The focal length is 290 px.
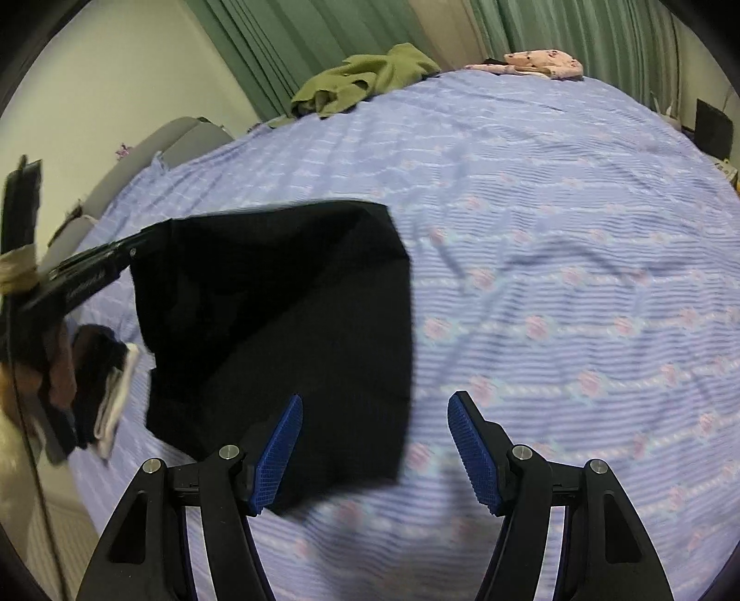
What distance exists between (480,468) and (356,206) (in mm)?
243

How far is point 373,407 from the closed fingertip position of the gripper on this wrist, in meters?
0.072

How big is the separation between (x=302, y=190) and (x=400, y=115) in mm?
303

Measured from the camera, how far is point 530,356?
0.188m

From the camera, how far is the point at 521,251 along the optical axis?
235 mm

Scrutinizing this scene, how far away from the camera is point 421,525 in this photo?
15.0cm

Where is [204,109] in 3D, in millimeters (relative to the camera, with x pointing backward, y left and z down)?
(-1354, 1210, -1495)

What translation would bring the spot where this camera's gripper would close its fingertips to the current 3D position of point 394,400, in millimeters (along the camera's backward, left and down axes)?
(-69, -13, 21)

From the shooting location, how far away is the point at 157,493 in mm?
50

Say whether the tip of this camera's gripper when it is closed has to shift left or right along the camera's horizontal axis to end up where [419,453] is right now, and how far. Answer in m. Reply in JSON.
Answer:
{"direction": "right", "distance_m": 0.030}

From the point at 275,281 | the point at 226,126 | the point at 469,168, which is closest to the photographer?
the point at 275,281

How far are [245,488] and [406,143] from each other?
1.605 ft

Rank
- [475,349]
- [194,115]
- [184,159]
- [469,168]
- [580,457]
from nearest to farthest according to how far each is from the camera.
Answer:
[580,457] → [475,349] → [469,168] → [184,159] → [194,115]

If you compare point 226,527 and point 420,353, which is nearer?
point 226,527

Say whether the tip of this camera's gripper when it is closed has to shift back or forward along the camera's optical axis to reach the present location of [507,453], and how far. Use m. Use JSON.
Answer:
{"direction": "back", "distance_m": 0.055}

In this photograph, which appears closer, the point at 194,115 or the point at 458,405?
the point at 458,405

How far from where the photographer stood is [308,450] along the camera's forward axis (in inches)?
7.31

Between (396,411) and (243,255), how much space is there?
0.596 ft

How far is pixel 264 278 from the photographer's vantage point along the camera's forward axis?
250mm

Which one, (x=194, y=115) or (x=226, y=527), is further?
(x=194, y=115)

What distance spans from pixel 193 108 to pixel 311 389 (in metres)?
2.196

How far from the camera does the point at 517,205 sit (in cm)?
26.5

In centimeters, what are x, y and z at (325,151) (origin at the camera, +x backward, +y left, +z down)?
(-49.5, 9.6, -33.3)

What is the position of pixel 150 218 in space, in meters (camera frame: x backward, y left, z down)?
(-0.664, 0.717, -0.322)

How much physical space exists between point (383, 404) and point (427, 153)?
0.359 metres

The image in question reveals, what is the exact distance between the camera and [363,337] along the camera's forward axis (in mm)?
228

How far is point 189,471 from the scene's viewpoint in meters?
0.066
